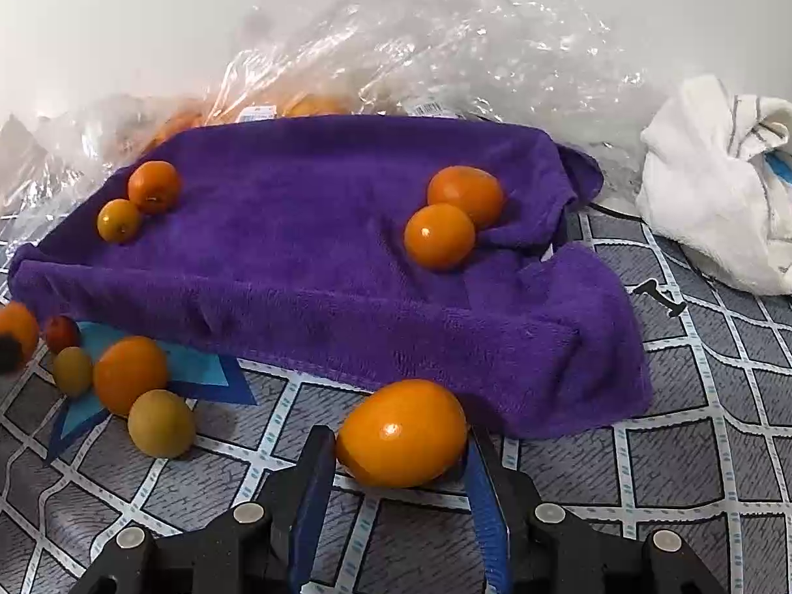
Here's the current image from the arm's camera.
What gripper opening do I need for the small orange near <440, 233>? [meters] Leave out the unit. 0.033
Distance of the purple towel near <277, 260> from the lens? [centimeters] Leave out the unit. 20.8
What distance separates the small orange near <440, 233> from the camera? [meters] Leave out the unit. 0.179
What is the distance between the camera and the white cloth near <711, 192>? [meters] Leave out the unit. 0.165
